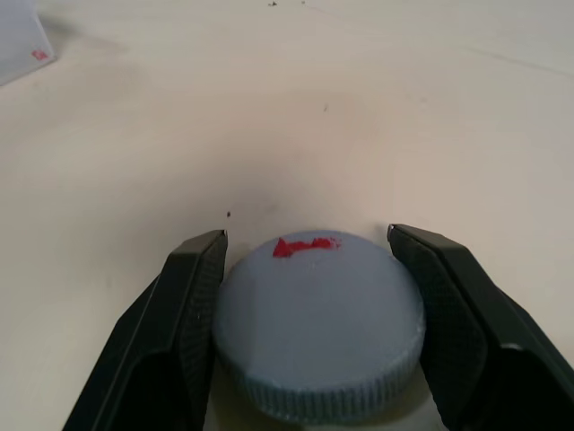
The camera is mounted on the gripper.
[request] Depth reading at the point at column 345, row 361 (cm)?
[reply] 6.6 centimeters.
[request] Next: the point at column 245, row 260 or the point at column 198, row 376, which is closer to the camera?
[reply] The point at column 198, row 376.
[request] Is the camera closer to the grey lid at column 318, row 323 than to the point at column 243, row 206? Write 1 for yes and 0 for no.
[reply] 1
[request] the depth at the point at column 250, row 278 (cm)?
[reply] 8.5 centimeters.
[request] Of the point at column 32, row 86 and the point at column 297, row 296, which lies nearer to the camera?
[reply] The point at column 297, row 296.
